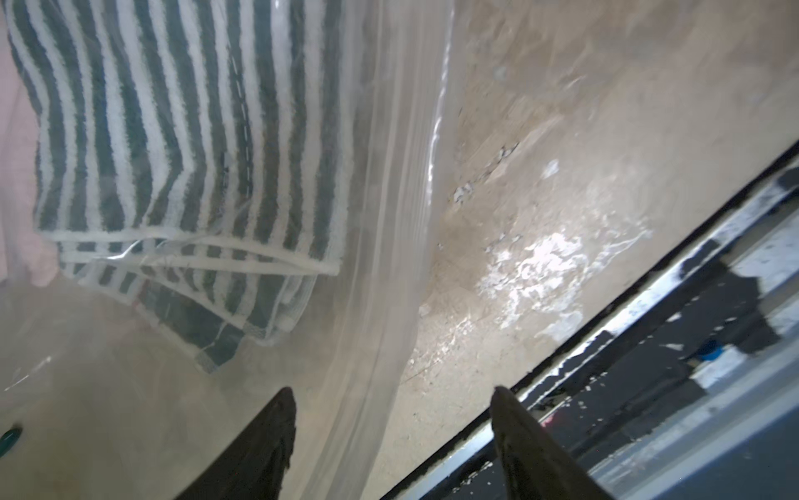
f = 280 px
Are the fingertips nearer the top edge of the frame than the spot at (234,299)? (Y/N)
N.
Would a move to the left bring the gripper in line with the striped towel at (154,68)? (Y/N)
Y.
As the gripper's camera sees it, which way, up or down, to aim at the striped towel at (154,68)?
up
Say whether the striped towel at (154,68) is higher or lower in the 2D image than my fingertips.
Higher.
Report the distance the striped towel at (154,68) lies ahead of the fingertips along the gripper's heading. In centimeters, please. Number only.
9.5
